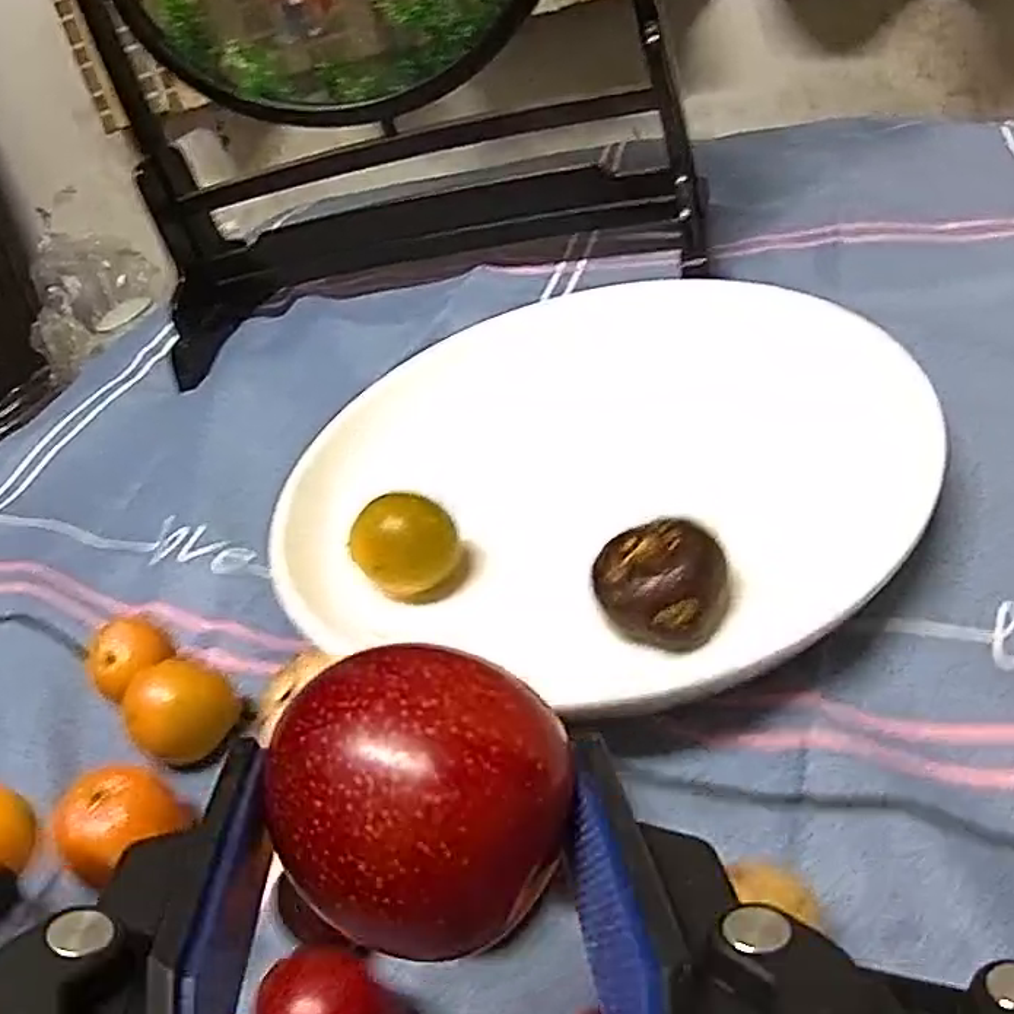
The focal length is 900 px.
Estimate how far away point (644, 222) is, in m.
0.503
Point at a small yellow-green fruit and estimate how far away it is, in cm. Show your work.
Position in the image: (401, 540)
Edge pixels: (366, 504), (447, 584)
Size in pixels = √((447 - 366)² + (584 - 504)²) = 114 px
True size ≈ 4.1 cm
Depth = focal length × true size / size in pixels = 900 × 4.1 / 114 = 32.4 cm
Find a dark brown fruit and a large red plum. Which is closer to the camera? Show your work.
Dark brown fruit: at (657, 579), depth ≈ 26.8 cm
Large red plum: at (415, 801), depth ≈ 10.5 cm
Compare the depths: 10.5 < 26.8
Closer: large red plum
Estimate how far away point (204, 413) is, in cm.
53.0
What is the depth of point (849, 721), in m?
0.234
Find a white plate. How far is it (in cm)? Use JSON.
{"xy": [800, 396], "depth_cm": 34.3}
